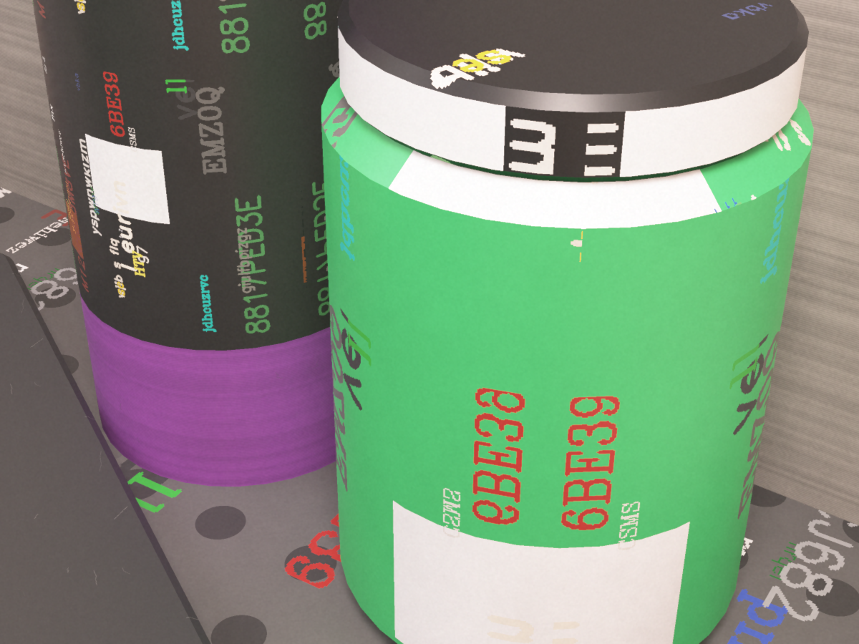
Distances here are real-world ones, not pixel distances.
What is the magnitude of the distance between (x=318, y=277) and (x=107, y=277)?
0.156ft

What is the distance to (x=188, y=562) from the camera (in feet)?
1.015

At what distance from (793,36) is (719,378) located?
59 mm

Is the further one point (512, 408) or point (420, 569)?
point (420, 569)

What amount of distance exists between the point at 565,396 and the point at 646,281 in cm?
2.5

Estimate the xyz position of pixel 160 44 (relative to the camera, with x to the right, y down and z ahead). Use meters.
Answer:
(-0.053, -0.055, 0.270)

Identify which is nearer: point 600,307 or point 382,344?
point 600,307

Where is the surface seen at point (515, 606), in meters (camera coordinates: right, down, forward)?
(0.016, 0.054, 0.259)

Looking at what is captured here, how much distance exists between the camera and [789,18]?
9.18 inches

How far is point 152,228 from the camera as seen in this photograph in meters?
0.294

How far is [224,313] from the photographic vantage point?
0.304m

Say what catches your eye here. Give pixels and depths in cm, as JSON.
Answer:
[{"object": "jar", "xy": [556, 307], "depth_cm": 22.1}]

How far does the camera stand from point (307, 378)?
321 millimetres

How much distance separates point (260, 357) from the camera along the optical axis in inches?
12.29

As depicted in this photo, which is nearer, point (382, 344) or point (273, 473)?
point (382, 344)

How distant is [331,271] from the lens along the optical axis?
257 mm

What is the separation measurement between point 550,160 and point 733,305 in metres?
0.044

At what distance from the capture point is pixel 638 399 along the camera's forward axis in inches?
9.17
